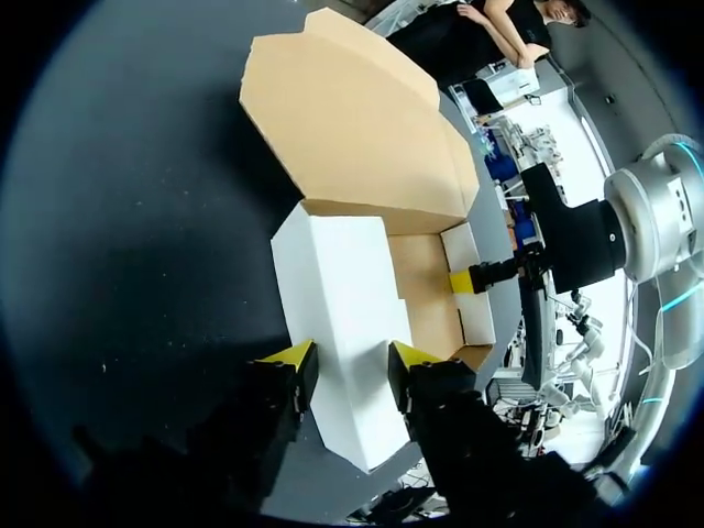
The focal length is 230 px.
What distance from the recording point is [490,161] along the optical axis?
3.505 meters

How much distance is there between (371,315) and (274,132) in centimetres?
9.5

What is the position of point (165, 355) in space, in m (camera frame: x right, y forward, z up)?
(-0.090, 0.076, -0.047)

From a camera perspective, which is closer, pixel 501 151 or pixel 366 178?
pixel 366 178

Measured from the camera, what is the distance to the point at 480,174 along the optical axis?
0.467 metres

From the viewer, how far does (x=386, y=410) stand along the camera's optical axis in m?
0.103

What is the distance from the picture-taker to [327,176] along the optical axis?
0.346 feet

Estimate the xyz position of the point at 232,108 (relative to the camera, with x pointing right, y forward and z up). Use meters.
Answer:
(-0.085, 0.122, 0.105)

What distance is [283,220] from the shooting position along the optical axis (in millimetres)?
134

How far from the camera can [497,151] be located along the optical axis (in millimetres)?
3406

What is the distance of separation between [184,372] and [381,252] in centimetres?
11.8

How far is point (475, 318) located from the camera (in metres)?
0.220

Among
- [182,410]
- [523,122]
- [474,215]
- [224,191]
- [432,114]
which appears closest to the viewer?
[182,410]

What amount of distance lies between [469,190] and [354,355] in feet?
0.686

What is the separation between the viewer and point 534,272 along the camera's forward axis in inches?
5.84

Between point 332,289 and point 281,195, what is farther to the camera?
point 281,195

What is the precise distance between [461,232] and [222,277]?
0.725ft

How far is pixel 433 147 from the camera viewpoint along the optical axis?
0.179 meters

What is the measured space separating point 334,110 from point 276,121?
39mm

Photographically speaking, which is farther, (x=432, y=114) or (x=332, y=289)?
(x=432, y=114)

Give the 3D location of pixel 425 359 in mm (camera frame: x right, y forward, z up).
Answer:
(30, 89, -43)

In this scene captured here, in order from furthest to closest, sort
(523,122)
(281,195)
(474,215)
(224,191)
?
(523,122) > (474,215) > (281,195) > (224,191)

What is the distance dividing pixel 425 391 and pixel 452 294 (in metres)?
0.192
